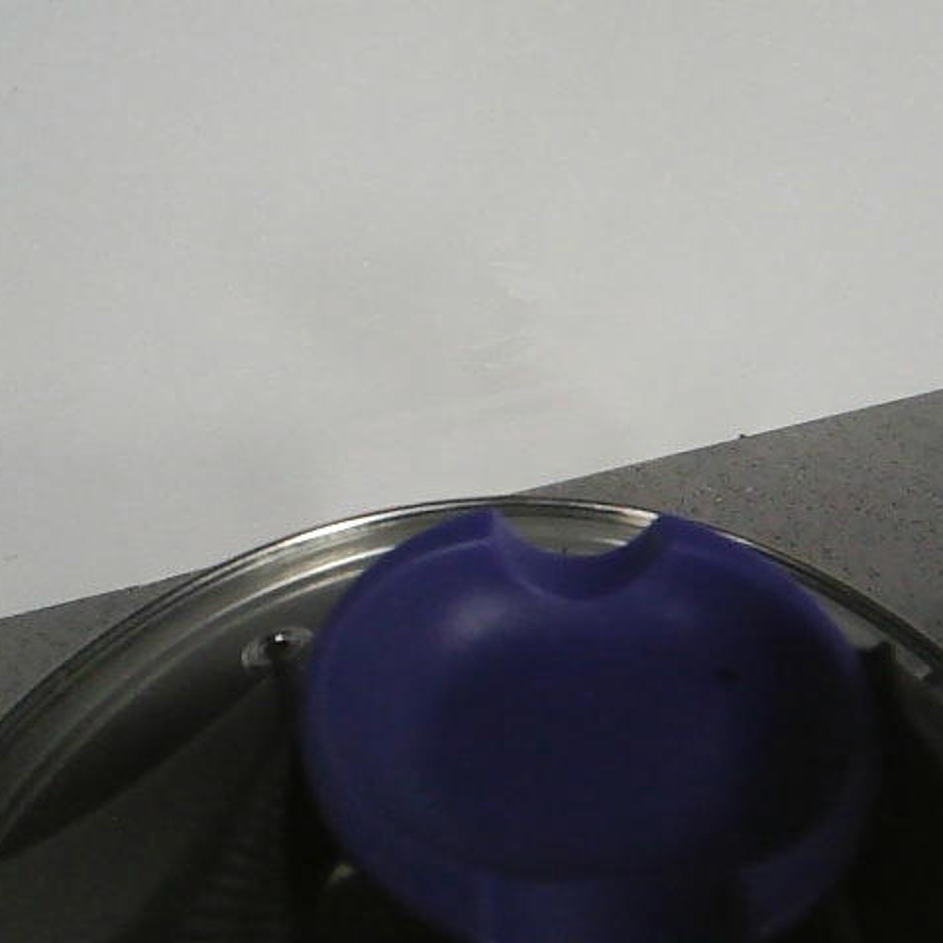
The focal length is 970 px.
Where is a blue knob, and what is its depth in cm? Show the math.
Pixel: (606, 747)
Edges: (303, 726), (871, 726)
Apparent size = 871 - 303 = 568 px
Real size ~ 5.9 cm
Distance from the camera = focal length * real size / apparent size = 970 * 5.9 / 568 = 10.1 cm
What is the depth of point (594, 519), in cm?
20.3
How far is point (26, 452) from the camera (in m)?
0.333
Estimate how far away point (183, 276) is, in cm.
32.6
